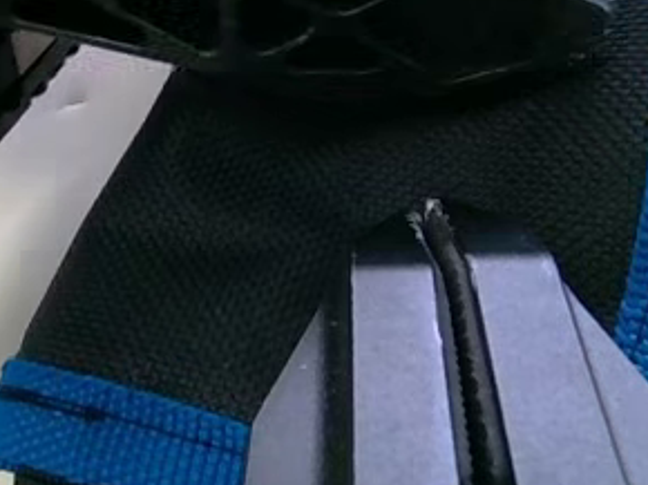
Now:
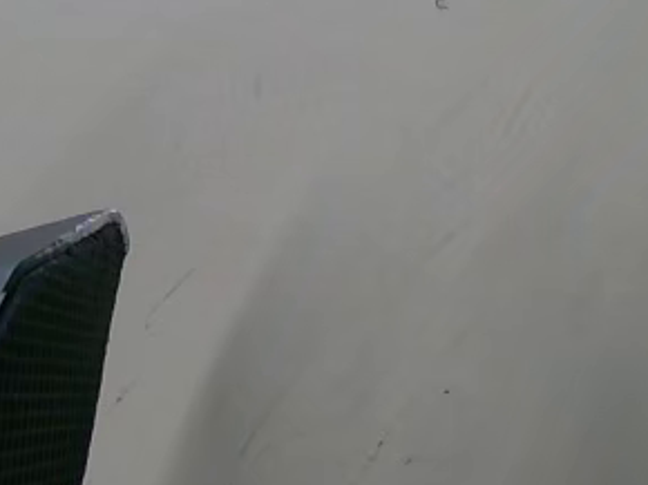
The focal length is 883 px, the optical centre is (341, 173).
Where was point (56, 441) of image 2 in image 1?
on the gripper
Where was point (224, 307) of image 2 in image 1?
out of view
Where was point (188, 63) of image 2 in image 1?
out of view
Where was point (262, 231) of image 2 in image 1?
out of view
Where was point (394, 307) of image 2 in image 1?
out of view
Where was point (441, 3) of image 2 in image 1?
out of view
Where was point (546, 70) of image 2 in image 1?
out of view
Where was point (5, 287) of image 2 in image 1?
on the gripper
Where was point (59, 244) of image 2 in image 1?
on the gripper
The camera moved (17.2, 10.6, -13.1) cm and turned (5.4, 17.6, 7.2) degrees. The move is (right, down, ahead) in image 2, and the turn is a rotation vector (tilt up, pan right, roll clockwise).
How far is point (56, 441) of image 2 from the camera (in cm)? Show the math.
Match in image 1: it moves with the camera, so can't triangulate
Estimated depth ≈ 7.9 cm
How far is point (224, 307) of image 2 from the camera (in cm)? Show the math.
Match in image 1: out of view, so can't triangulate
Estimated depth ≈ 12.8 cm
